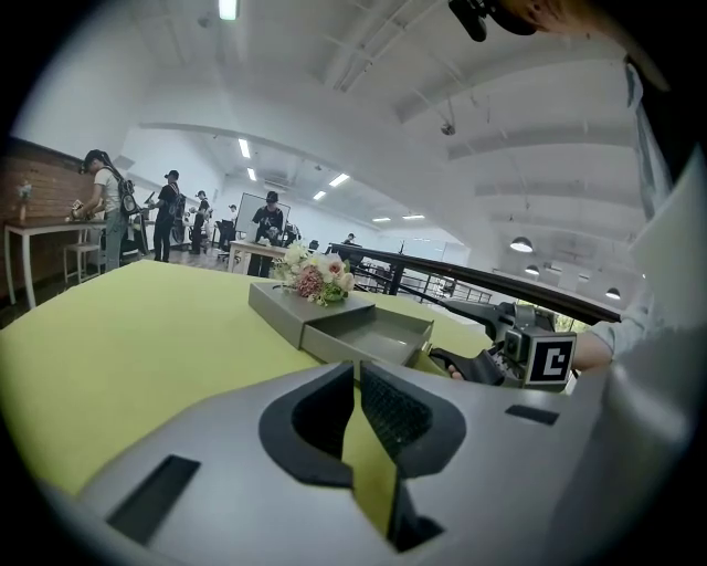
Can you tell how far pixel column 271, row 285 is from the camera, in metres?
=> 0.330 metres
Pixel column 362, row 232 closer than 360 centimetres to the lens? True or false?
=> false
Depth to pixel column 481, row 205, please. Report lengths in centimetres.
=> 371.3 centimetres
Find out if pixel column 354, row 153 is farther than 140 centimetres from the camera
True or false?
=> true
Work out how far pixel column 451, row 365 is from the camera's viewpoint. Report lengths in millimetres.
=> 213 millimetres
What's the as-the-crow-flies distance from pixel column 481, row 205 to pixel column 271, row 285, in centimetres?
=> 542.5 centimetres
